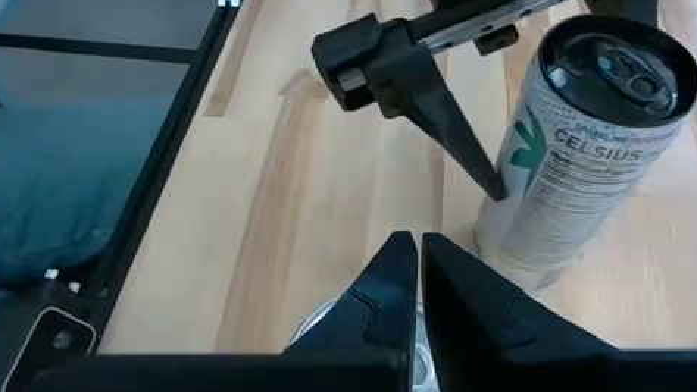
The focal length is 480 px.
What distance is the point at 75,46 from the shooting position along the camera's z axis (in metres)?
1.661

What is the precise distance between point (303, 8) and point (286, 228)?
222 millimetres

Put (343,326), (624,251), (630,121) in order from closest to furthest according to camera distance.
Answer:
(343,326) → (630,121) → (624,251)

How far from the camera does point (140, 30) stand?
1670 mm

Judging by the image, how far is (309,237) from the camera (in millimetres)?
306

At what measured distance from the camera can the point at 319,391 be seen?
3.6 cm

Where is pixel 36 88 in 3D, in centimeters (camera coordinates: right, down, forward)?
(-99.3, -34.4, 156.6)

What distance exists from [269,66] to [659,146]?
11.98 inches

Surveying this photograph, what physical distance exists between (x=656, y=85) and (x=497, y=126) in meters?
0.197

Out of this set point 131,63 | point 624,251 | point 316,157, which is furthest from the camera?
point 131,63

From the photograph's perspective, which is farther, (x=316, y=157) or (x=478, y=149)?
(x=316, y=157)

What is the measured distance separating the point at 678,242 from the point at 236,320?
27.3 centimetres

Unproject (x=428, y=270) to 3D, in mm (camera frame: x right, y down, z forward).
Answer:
(15, 14, 90)

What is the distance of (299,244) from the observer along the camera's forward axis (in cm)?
30.4

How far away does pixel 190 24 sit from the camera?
1663 millimetres

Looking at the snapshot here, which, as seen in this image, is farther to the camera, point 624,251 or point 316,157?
point 316,157

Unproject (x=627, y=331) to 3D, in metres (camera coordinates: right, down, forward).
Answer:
(0.156, 0.076, 0.259)

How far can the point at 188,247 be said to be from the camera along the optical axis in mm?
308

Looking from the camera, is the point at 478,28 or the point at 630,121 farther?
the point at 478,28

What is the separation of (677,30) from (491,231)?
1.003ft

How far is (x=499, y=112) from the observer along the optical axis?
13.70 inches

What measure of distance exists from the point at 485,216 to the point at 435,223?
0.075 meters

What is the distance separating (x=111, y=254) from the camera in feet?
1.007
